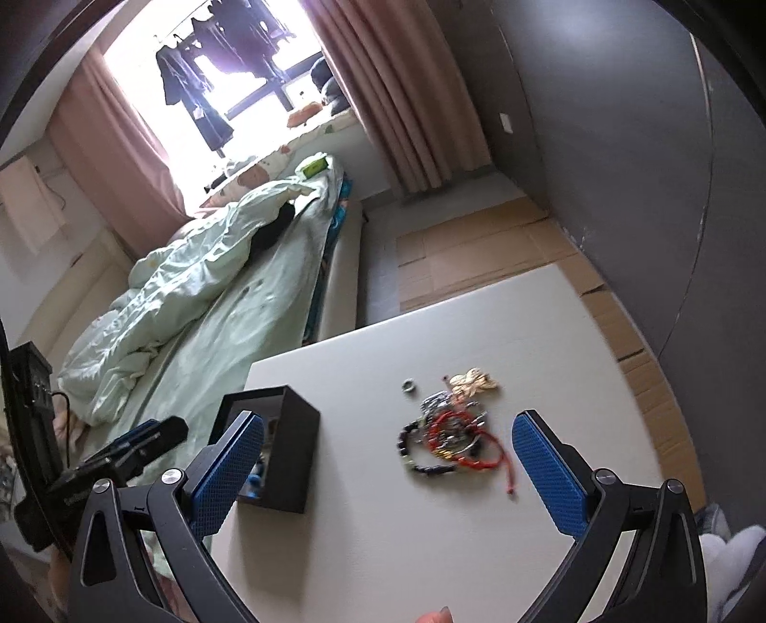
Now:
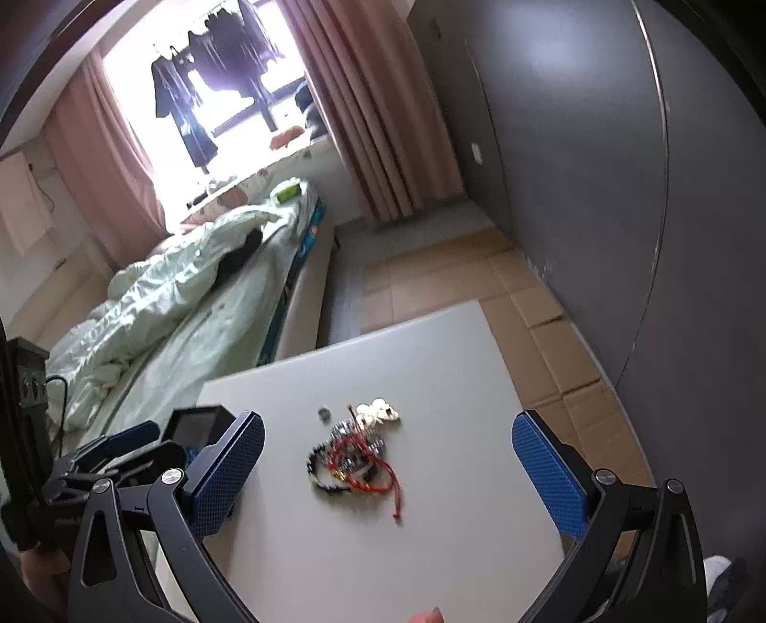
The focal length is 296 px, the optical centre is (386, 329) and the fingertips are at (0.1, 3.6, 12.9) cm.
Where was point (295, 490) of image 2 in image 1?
[386, 474]
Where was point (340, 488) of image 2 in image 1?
[442, 468]
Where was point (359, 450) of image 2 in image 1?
[463, 424]
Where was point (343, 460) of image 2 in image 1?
[443, 437]
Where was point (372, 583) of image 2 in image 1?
[487, 570]
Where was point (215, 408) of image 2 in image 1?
[280, 389]
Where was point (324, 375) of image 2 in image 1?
[402, 344]
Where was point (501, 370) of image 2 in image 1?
[596, 331]
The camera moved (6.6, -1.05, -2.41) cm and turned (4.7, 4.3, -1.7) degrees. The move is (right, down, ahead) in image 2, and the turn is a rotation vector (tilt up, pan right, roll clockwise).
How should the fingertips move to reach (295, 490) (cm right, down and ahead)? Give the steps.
Match in image 1: (386, 474)
Lens distortion: too large to triangulate
Depth by eye ≈ 24.6 cm
Right of the camera ≈ -8.8 cm
Down from the camera ≈ 15.5 cm
From the fingertips = (right, down, depth) − fingertips = (-8.8, 15.5, 24.6) − (0.1, 3.6, 12.9) = (-8.9, 11.9, 11.7) cm
Would closing now pinch that exact spot? no
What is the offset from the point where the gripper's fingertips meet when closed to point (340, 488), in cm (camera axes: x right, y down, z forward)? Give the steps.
Match in image 1: (442, 468)
Lens distortion: too large to triangulate
Depth by eye ≈ 23.0 cm
Right of the camera ≈ -4.0 cm
Down from the camera ≈ 13.8 cm
From the fingertips = (right, down, depth) − fingertips = (-4.0, 13.8, 23.0) − (0.1, 3.6, 12.9) = (-4.1, 10.2, 10.1) cm
Would closing now pinch that exact spot? no
